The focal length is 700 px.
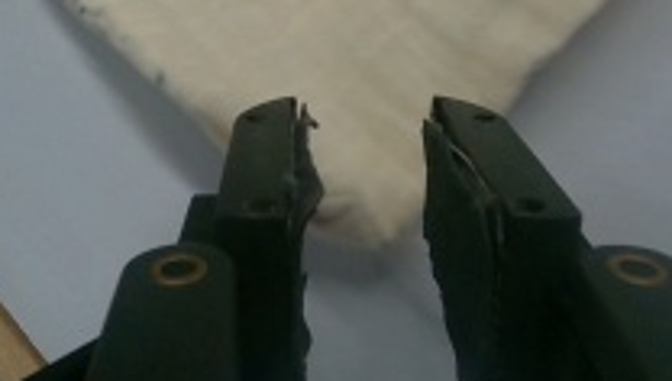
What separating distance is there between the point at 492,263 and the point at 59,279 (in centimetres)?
10.0

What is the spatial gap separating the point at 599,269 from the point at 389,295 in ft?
0.224

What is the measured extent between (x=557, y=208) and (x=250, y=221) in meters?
0.033

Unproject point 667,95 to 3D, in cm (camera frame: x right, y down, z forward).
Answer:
(7.0, -2.0, 15.0)

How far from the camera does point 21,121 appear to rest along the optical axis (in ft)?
0.534

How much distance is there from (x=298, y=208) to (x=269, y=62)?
3.27 inches

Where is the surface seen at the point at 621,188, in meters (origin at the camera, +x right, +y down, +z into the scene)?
(0.057, -0.001, 0.144)

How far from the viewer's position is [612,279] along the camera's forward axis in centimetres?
7.1

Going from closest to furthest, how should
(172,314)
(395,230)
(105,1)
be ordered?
(172,314)
(395,230)
(105,1)

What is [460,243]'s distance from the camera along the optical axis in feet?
0.291

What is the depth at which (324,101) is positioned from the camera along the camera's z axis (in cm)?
14.9

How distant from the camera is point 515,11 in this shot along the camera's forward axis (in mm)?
152

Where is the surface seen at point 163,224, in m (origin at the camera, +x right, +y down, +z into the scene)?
(-0.037, 0.007, 0.149)

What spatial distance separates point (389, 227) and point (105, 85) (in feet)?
0.264

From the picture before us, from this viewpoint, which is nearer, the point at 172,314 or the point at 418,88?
the point at 172,314

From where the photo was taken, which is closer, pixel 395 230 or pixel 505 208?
pixel 505 208

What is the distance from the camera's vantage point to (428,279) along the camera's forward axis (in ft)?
0.452

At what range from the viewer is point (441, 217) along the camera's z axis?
97 mm

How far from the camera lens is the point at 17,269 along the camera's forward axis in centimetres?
14.7

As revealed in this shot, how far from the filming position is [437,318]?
0.138 m

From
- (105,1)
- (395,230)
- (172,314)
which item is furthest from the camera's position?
(105,1)

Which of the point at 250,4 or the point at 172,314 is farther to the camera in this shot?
the point at 250,4
